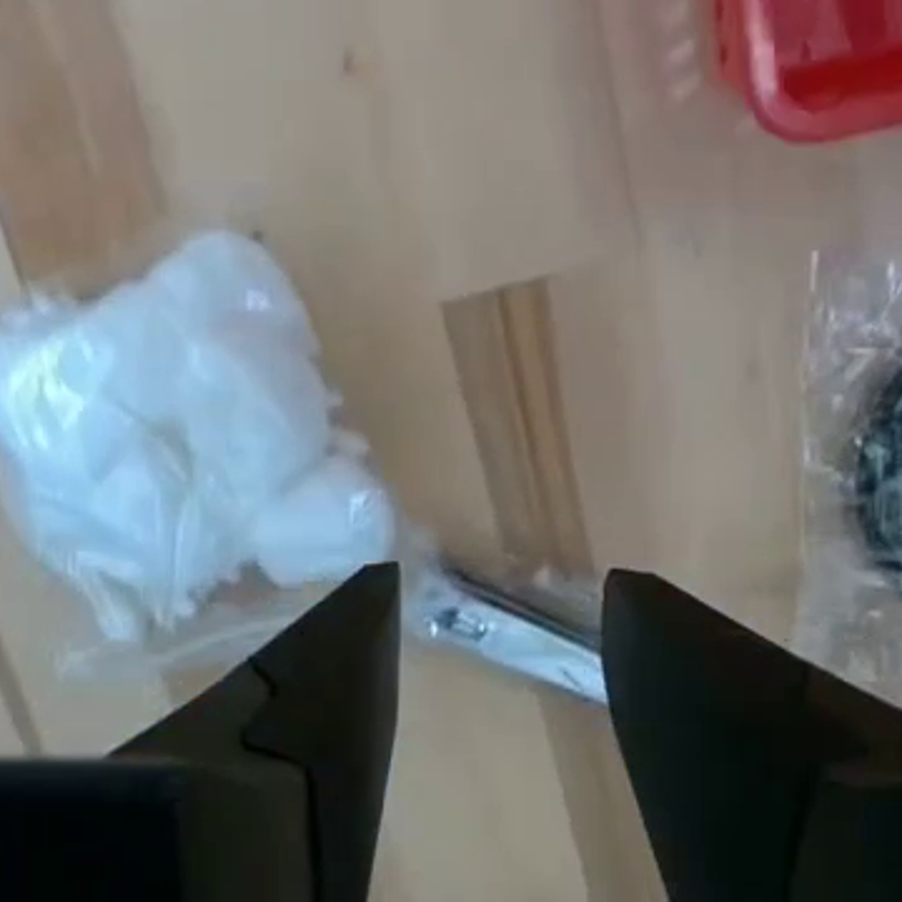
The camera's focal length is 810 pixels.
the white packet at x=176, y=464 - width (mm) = 69
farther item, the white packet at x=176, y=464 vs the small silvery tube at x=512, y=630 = small silvery tube
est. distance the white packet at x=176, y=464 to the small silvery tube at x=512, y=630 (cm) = 8.3
